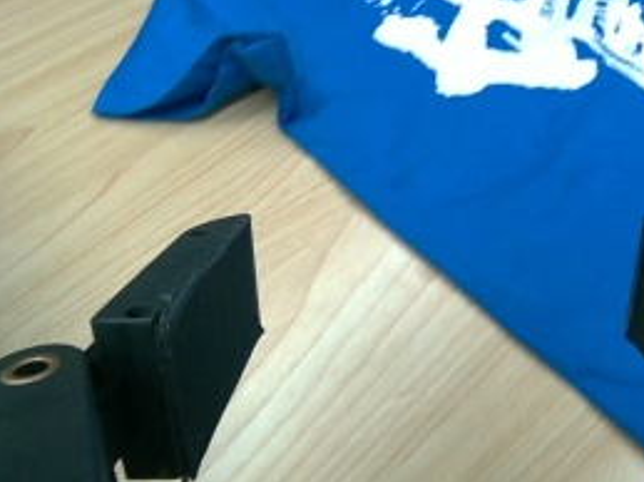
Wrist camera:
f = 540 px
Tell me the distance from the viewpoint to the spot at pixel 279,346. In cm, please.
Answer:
About 19.5 cm
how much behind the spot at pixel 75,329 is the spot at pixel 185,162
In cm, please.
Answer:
About 4.0 cm
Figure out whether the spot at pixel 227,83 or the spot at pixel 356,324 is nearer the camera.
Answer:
The spot at pixel 356,324
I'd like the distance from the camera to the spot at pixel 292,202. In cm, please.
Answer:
About 23.1 cm
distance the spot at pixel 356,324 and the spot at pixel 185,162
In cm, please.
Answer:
About 11.7 cm
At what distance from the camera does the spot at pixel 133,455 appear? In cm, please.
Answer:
About 7.7 cm
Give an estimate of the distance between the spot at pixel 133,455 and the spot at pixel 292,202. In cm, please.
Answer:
About 16.1 cm
